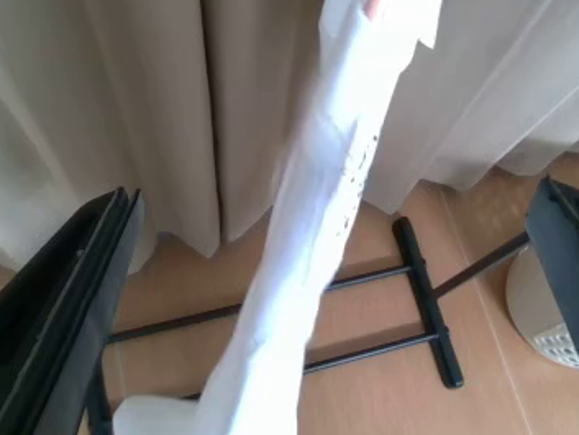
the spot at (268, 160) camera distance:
1004 mm
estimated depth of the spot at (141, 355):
1166 mm
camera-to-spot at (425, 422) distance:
1161 mm
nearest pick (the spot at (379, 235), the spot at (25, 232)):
The spot at (25, 232)
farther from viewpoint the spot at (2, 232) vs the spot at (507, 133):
The spot at (507, 133)
